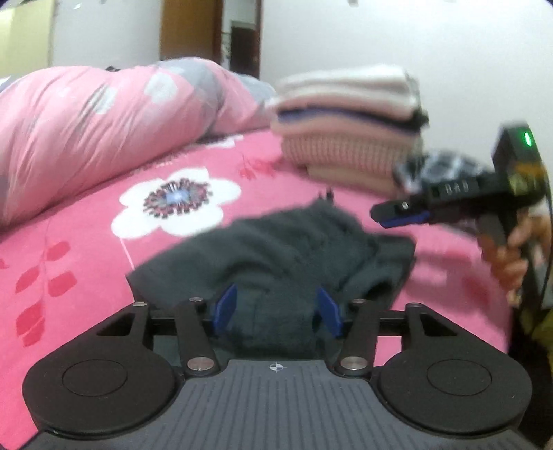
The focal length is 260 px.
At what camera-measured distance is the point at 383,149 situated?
438 millimetres

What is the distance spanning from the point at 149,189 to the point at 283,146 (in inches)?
11.91

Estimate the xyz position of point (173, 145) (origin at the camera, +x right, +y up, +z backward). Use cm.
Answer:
(-27.1, 21.5, -61.4)

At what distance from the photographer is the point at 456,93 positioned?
929 millimetres

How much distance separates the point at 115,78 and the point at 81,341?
672 mm

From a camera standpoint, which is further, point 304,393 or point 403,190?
point 403,190

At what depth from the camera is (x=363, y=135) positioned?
44.3 cm

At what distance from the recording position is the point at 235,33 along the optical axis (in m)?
2.040

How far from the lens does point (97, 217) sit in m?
0.368

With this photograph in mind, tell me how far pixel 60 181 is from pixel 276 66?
1.763 metres

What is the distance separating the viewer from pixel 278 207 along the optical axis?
42.3 cm

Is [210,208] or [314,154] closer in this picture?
[210,208]

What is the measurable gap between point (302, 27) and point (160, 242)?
5.792 ft

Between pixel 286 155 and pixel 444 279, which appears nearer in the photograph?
pixel 444 279

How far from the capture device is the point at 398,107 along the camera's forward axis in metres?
0.359

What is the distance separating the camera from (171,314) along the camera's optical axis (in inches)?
3.51

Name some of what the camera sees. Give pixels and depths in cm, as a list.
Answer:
- dark grey garment (276,256): 22.3 cm
- pink flowered bedspread (86,262): 27.6 cm
- rolled pink duvet (103,121): 41.2 cm

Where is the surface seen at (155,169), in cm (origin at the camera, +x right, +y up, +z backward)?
(-28.2, 13.6, -54.1)
